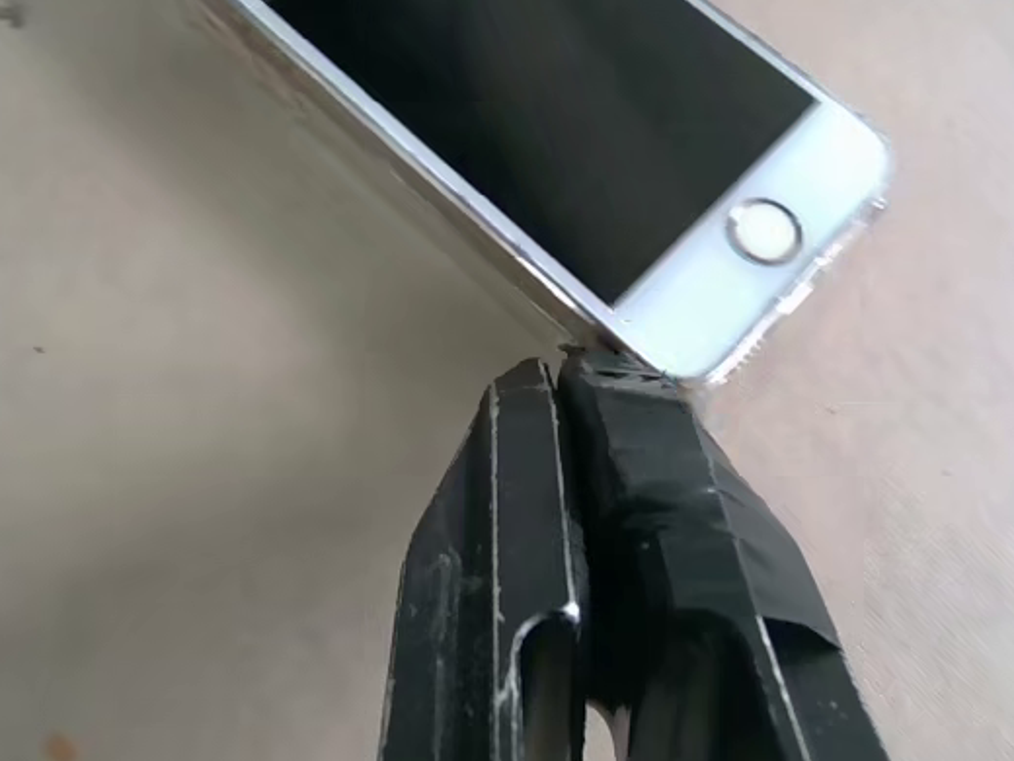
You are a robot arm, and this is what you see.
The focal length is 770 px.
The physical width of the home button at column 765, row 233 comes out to 1.0 cm.
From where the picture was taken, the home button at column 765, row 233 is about 10.5 cm away.
